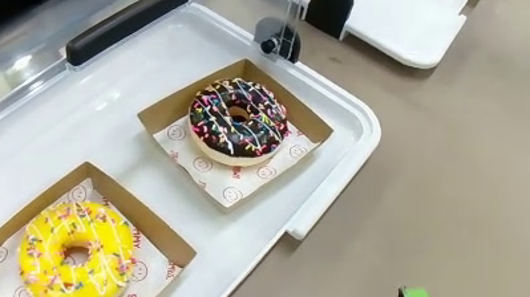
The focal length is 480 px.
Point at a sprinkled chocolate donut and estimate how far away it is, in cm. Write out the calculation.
Pixel: (238, 121)
Opposite edges: (190, 121), (286, 121)
Apparent size = 286 - 190 = 96 px
Actual size ≈ 9.0 cm
Depth = focal length · actual size / apparent size = 480 · 9.0 / 96 = 45.0 cm
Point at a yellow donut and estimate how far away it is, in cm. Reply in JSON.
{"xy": [64, 287], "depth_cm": 33.1}
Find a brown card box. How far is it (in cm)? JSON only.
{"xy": [138, 214], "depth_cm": 38.7}
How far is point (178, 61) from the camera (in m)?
0.53
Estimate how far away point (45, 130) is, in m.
0.45
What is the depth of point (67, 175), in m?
0.38
